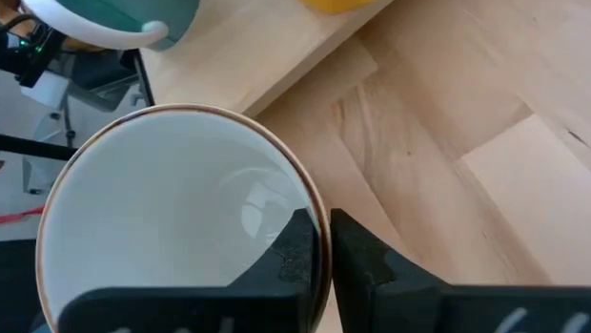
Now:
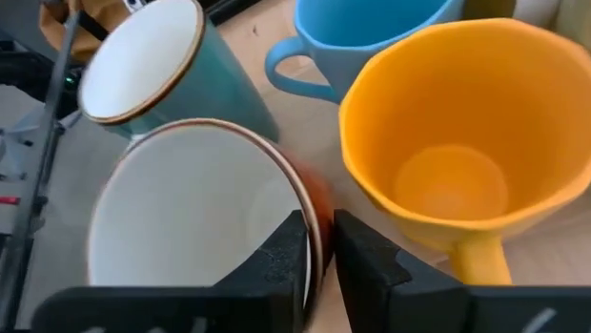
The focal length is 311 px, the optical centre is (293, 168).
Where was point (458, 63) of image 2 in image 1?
out of view
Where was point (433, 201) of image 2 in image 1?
out of view
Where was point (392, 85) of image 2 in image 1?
out of view
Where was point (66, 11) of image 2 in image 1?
out of view
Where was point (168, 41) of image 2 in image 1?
out of view
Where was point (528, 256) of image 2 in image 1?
[455, 10]
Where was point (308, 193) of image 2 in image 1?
moved
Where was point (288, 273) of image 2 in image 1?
on the gripper
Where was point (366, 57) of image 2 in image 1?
out of view
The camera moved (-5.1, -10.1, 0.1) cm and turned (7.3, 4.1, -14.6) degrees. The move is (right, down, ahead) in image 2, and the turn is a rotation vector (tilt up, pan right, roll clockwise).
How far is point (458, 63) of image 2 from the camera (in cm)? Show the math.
Match in image 1: out of view, so can't triangulate
Depth by eye ~ 14.0 cm
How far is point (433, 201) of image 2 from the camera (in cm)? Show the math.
Match in image 1: out of view, so can't triangulate
Depth by eye ~ 18.8 cm
